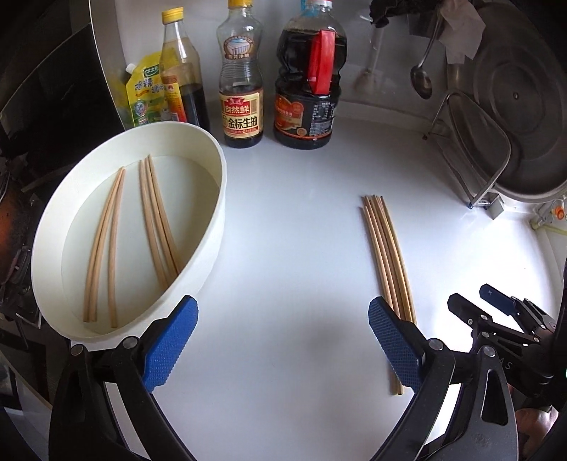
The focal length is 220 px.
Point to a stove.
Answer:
[14,220]

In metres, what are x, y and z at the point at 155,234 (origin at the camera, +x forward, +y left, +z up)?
(0.216, 0.144, 0.003)

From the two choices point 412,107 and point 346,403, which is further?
point 412,107

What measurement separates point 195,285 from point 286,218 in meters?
0.139

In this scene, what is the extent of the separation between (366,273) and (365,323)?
5.7 centimetres

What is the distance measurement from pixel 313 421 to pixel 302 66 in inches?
16.25

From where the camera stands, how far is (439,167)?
0.359 meters

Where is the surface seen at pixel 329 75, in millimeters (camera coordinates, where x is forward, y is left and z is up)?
(220, -59, 209)

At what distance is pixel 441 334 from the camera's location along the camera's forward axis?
0.198m

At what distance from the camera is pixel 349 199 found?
0.289 m

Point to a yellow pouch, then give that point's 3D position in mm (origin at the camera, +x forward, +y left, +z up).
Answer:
(142, 96), at (290, 275, 273)

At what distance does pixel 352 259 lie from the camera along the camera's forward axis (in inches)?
9.61

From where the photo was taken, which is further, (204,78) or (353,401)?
(204,78)

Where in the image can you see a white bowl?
(220, 199)

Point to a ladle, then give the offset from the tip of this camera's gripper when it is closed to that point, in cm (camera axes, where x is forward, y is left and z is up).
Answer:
(422, 82), offset (13.4, -25.8, 32.3)

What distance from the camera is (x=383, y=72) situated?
0.313m

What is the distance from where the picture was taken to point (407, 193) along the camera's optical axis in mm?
306

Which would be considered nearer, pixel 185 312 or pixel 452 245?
pixel 185 312

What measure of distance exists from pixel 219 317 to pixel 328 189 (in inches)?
8.47

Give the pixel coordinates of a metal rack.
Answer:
(471, 149)

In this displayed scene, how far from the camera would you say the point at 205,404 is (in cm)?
15.5

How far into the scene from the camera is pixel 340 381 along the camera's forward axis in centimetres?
17.6
